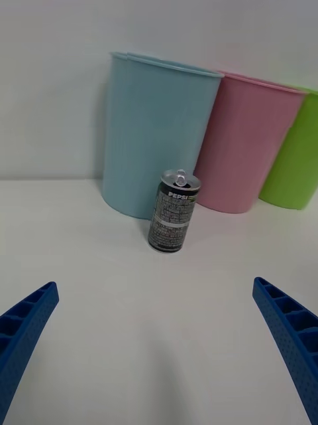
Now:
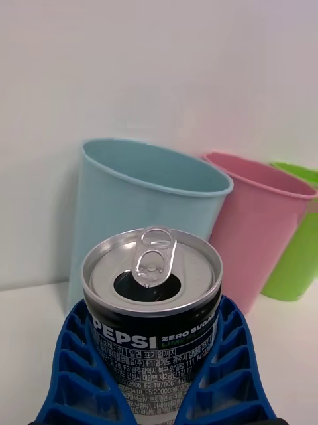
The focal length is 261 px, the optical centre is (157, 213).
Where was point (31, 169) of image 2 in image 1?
[76, 79]
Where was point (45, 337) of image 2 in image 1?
[88, 204]
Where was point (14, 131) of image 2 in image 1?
[65, 46]
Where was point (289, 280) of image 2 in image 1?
[287, 187]
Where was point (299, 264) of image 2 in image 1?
[296, 171]
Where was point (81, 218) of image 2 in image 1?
[111, 105]
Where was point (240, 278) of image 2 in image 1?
[237, 169]
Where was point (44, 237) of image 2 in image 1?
[86, 138]
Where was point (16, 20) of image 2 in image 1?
out of view
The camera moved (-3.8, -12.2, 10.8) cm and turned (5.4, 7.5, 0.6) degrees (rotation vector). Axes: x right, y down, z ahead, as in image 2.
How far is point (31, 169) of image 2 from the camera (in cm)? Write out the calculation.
Match in image 1: (76, 79)
Lens distortion: small
Without the rotation = (76, 79) rotated by (-5.4, -7.5, -0.6) degrees = (40, 104)
Disparity in y = 104 - 169 = -65 px
Pixels from centre = 104 - 213 = -109 px
Depth = (focal length * move down - pixels from centre * move ahead) / disparity = (261 * (-12.2) - (-109) * 10.8) / (-65) = (-3184.2 - (-1177.2)) / (-65) = -2007 / (-65) = 30.9 cm
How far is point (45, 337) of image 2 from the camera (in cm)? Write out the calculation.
Match in image 1: (88, 204)
Lens distortion: small
Without the rotation = (88, 204) rotated by (-5.4, -7.5, -0.6) degrees = (50, 230)
Disparity in y = 230 - 337 = -107 px
Pixels from centre = 230 - 213 = 17 px
Depth = (focal length * move down - pixels from centre * move ahead) / disparity = (261 * (-12.2) - 17 * 10.8) / (-107) = (-3184.2 - 183.6) / (-107) = -3367.8 / (-107) = 31.5 cm
